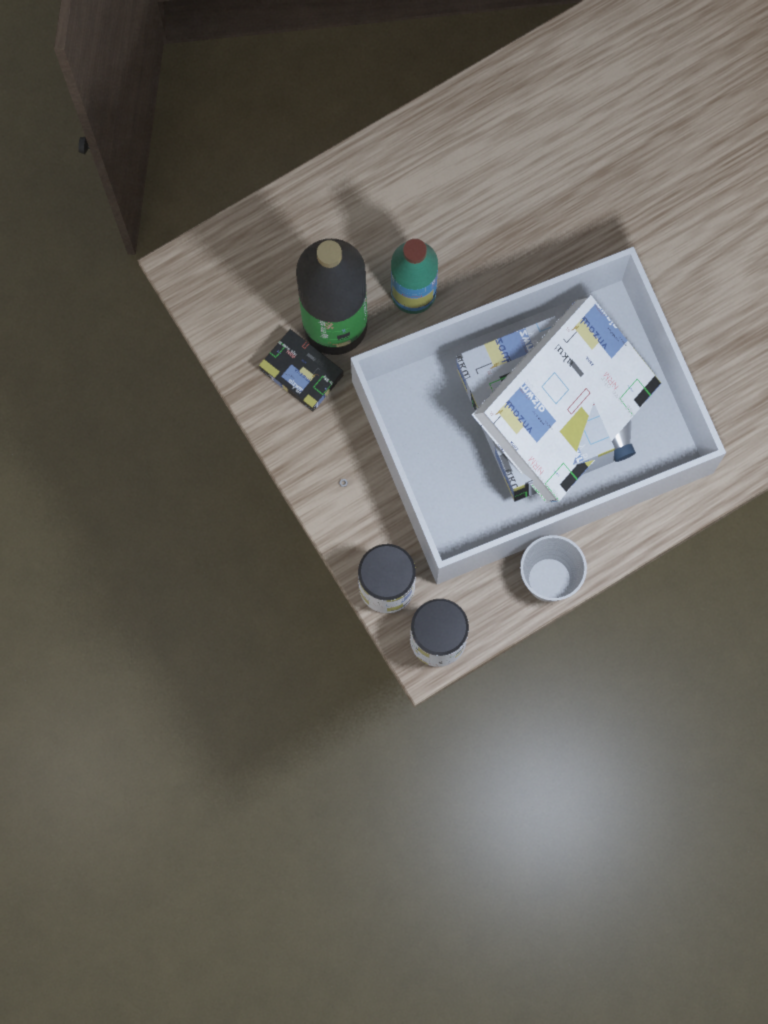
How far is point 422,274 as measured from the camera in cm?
299.0

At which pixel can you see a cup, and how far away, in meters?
(553, 568), 3.054 meters

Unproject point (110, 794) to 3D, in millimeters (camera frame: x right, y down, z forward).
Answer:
(-451, 466, 3804)

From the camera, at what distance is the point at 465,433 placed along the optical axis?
10.147 ft

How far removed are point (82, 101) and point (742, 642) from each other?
1421 millimetres

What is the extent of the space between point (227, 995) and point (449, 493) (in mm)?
1099

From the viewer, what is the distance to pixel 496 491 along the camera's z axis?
10.094 ft

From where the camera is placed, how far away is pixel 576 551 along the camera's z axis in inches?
117.43

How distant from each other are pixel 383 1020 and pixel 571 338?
1.310 meters

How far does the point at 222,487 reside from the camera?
390.8 cm

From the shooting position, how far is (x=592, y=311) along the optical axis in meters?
2.997

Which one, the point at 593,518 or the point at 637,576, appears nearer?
the point at 593,518

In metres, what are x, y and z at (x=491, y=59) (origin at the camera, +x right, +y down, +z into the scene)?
(0.149, -0.629, 3.204)

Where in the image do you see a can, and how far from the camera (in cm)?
[386,578], 294.5 cm

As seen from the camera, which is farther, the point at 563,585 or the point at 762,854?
the point at 762,854

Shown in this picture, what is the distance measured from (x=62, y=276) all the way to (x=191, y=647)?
68.8 centimetres

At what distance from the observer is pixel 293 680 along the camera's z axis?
3.841 m

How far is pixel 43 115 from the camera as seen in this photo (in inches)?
159.22

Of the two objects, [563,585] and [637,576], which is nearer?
[563,585]
